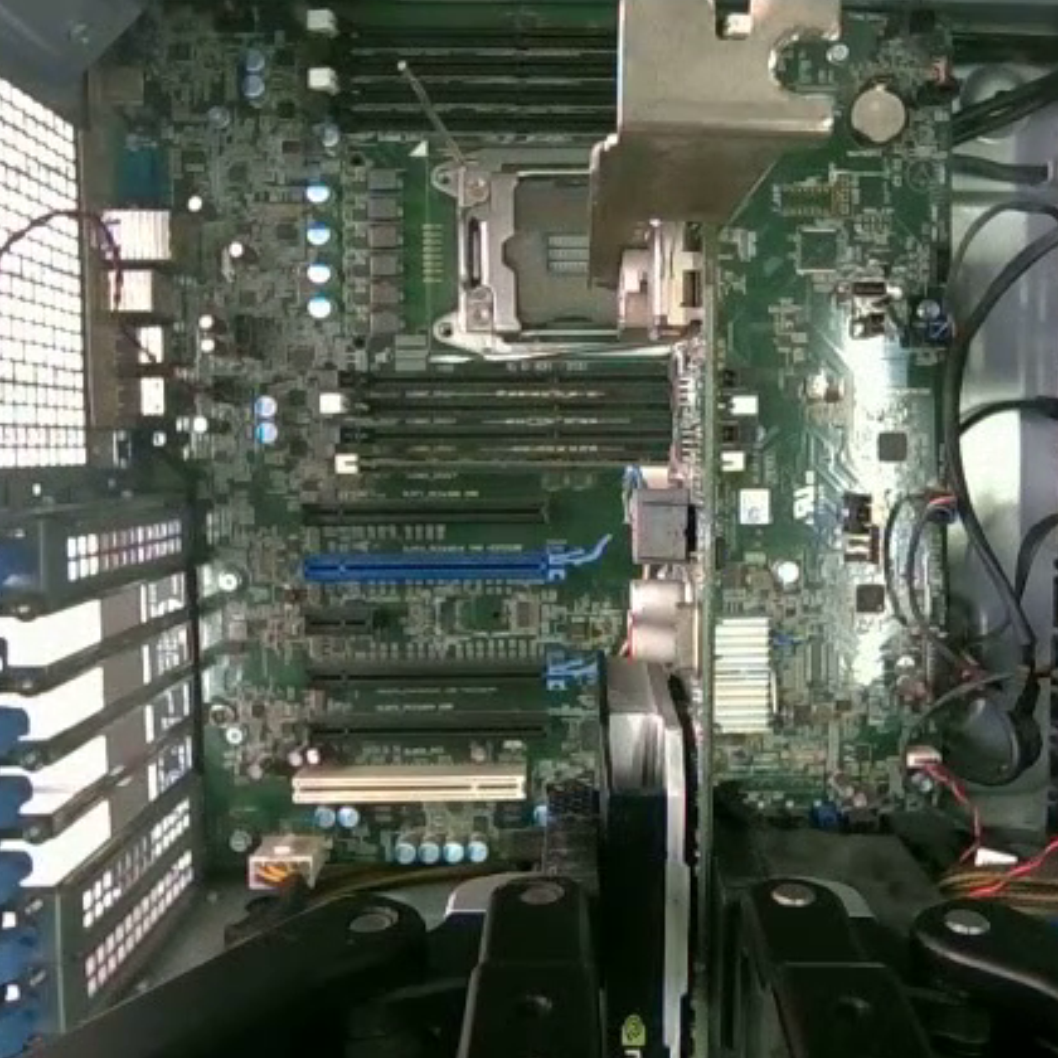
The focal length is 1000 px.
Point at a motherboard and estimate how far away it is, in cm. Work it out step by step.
Location: (487, 477)
Edges: (166, 446), (932, 436)
Span in pixels = sqrt((932 - 166)^2 + (446 - 436)^2) = 766 px
Real span ≈ 28.7 cm
Distance from the camera = focal length * real span / span in pixels = 1000 * 28.7 / 766 = 37.5 cm
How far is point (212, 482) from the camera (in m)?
0.37
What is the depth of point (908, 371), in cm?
37.6
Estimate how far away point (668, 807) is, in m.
0.13
